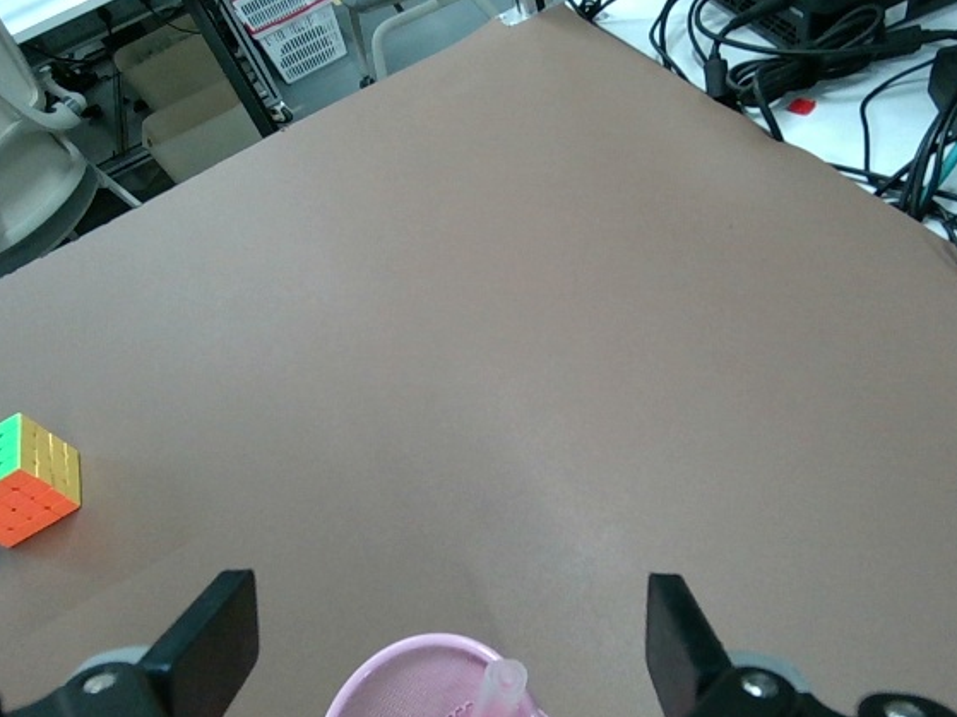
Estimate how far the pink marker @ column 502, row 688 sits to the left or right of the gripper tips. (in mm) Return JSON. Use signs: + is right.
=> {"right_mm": 13}
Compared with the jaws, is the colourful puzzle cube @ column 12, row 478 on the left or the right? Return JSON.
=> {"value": "left"}
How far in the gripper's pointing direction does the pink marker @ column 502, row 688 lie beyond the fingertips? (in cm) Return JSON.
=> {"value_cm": 6.8}
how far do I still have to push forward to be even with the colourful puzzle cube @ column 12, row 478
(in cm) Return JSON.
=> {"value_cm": 28.5}
